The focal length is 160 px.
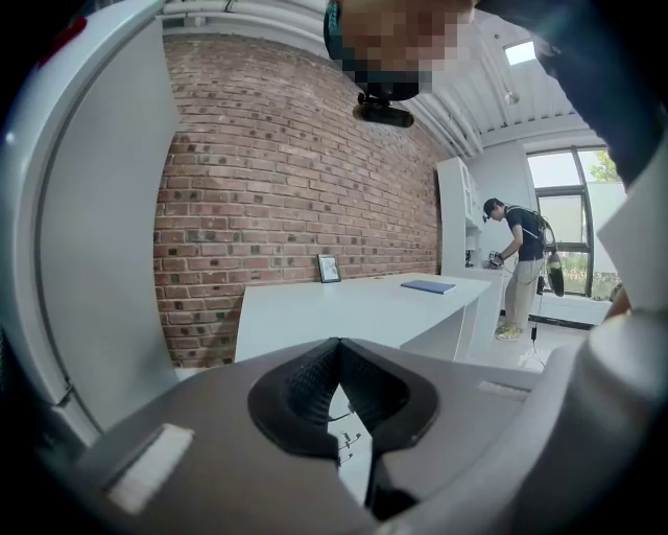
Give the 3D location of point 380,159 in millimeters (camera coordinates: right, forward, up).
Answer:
(318, 1008, 757)

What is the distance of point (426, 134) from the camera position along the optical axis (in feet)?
4.551

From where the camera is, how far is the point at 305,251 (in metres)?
0.773

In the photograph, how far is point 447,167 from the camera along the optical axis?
1269mm

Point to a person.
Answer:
(522,262)

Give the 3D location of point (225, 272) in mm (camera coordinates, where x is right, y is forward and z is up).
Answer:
(-474, 590, -40)

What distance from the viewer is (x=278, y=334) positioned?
0.279 m

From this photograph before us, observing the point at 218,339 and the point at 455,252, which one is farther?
the point at 455,252

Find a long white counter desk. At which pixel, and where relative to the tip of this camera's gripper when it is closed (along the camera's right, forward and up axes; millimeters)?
(344, 309), offset (14, 317, -78)

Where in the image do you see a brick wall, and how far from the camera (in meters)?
(291, 179), 0.706 meters

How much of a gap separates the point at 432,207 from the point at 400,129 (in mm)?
827

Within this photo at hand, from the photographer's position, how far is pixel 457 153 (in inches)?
70.52

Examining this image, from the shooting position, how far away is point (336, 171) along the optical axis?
0.833 m

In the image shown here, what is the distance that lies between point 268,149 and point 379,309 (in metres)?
0.843

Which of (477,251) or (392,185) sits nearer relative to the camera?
(392,185)

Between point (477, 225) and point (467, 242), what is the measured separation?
27.7 centimetres

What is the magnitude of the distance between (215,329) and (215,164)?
2.400 feet

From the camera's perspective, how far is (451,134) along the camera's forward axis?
56.51 inches

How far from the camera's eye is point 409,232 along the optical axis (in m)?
1.211

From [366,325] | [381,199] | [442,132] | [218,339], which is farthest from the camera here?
[442,132]

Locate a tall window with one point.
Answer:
(585,225)
